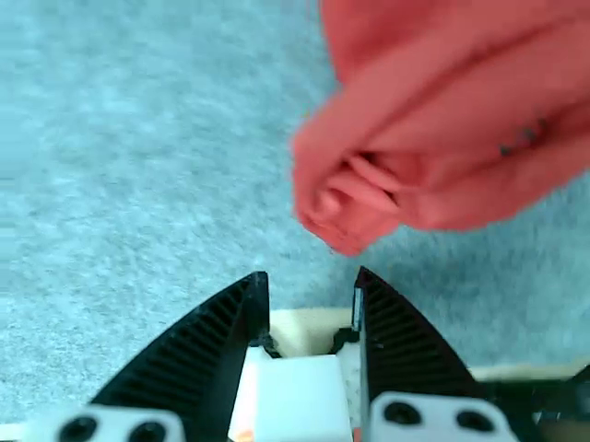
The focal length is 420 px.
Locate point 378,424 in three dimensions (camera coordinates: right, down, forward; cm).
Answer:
(1.6, 3.5, 7.1)

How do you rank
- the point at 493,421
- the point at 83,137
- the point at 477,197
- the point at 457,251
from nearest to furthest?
the point at 493,421 < the point at 477,197 < the point at 83,137 < the point at 457,251

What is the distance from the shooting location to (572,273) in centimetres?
21.5

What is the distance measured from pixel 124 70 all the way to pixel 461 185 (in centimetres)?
13.4

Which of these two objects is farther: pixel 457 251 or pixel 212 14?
pixel 457 251

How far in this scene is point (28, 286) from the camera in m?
0.217

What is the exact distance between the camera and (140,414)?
73mm

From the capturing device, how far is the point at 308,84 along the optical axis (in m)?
0.168

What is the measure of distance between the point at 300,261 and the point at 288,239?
0.047 ft

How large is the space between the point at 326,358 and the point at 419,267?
0.217ft

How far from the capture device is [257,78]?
0.167 m

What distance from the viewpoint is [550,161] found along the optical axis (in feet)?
0.463

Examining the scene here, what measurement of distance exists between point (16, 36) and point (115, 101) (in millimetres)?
42

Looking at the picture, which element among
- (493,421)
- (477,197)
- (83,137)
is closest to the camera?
(493,421)

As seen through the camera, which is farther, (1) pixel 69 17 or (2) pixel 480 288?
(2) pixel 480 288

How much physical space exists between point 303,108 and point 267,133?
0.018 meters

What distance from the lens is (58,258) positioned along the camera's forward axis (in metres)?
0.208

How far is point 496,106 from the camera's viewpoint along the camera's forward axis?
0.129 m

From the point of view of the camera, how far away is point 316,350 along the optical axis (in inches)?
9.78

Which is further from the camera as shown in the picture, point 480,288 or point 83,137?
point 480,288

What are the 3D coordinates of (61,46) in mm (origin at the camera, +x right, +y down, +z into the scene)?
(-85, -65, 161)

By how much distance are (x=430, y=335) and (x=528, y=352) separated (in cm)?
18.7

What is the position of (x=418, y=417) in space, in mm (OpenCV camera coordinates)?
(23, 35, 73)
